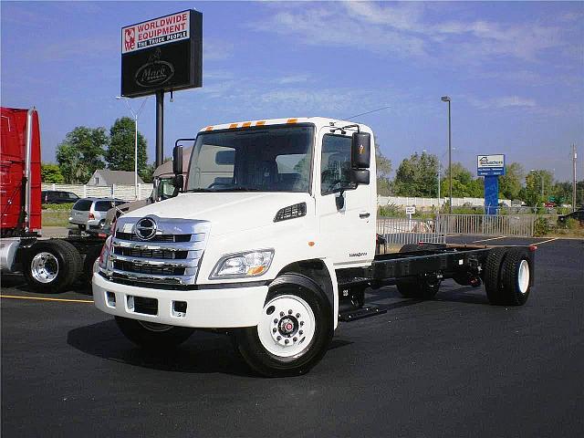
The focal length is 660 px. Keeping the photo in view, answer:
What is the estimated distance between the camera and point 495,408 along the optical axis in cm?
551

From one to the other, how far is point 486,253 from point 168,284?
733cm

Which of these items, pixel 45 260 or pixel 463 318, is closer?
pixel 463 318

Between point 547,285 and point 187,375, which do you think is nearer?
point 187,375

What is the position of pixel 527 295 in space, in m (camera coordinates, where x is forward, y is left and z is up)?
(11.81, -4.21, -1.36)

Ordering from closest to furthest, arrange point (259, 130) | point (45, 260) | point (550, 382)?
point (550, 382)
point (259, 130)
point (45, 260)

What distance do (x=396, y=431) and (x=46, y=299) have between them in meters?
8.45

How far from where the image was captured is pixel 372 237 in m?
7.92

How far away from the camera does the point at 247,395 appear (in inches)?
230

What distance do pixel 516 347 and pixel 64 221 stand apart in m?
39.0

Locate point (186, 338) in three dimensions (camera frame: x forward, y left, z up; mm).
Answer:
(7891, 1257, -1431)

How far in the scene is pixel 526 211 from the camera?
4472 centimetres

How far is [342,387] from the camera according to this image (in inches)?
242

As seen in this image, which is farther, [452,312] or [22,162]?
[22,162]

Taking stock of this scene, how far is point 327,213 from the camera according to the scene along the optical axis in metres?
7.11

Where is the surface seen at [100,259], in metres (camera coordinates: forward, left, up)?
(7.01, 2.02, -0.43)

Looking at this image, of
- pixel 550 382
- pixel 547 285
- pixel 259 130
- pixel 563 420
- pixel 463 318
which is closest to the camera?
pixel 563 420

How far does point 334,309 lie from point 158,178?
8095mm

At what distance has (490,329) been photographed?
9.20 m

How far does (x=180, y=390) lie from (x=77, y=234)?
8766 mm

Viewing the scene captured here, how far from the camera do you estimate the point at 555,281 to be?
15.5 m

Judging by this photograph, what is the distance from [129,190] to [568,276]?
46.7m

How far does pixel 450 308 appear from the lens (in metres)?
11.3
